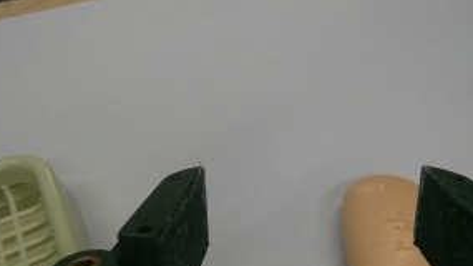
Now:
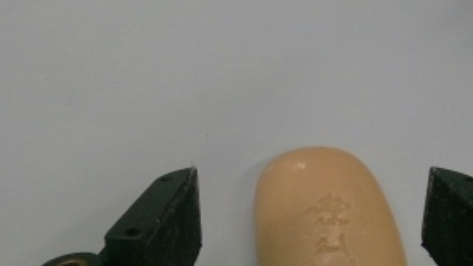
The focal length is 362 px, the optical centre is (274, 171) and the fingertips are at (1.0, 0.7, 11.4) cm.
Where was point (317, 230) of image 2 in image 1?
[395, 234]
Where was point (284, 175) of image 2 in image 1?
[366, 193]
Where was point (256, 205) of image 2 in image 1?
[343, 215]
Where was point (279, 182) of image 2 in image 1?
[363, 198]
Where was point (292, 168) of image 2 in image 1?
[373, 189]
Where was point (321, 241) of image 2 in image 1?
[399, 242]
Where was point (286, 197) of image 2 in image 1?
[369, 209]
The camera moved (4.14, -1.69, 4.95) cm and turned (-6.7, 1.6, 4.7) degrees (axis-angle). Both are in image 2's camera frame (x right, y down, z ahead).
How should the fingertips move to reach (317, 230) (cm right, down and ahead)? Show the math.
Same point in image 1: (395, 234)
Lens distortion: small
Corrected for the turn = (395, 234) rotated by (6.7, -1.6, -4.7) degrees = (385, 181)
Disparity in x = 385 - 317 = 68 px
Pixels from centre = 385 - 274 = 111 px
Depth = (focal length * move right - pixels from centre * move ahead) / disparity = (362 * 4.14 - 111 * 4.95) / 68 = (1498.68 - 549.45) / 68 = 949.23 / 68 = 14.0 cm
Right of the camera = (x - centre x) * depth / focal length = (317 - 274) * 14.0 / 362 = 1.7 cm
Down from the camera = (y - centre y) * depth / focal length = (230 - 171) * 14.0 / 362 = 2.3 cm
From the fingertips = (right, down, depth) - fingertips = (1.7, 2.3, 14.0) - (1.0, 0.7, 11.4) = (0.7, 1.6, 2.6) cm
Is that point where the fingertips would close? no
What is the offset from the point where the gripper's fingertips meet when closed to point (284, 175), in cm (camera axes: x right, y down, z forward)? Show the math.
Same point in image 1: (366, 193)
Lens distortion: small
Corrected for the turn = (366, 193) rotated by (6.7, -1.6, -4.7) degrees = (355, 143)
Disparity in x = 355 - 284 = 71 px
Pixels from centre = 355 - 274 = 81 px
Depth = (focal length * move right - pixels from centre * move ahead) / disparity = (362 * 4.14 - 81 * 4.95) / 71 = (1498.68 - 400.95) / 71 = 1097.73 / 71 = 15.5 cm
Right of the camera = (x - centre x) * depth / focal length = (284 - 274) * 15.5 / 362 = 0.4 cm
Down from the camera = (y - centre y) * depth / focal length = (175 - 171) * 15.5 / 362 = 0.2 cm
From the fingertips = (right, down, depth) - fingertips = (0.4, 0.2, 15.5) - (1.0, 0.7, 11.4) = (-0.6, -0.5, 4.1) cm
Is that point where the fingertips would close? no
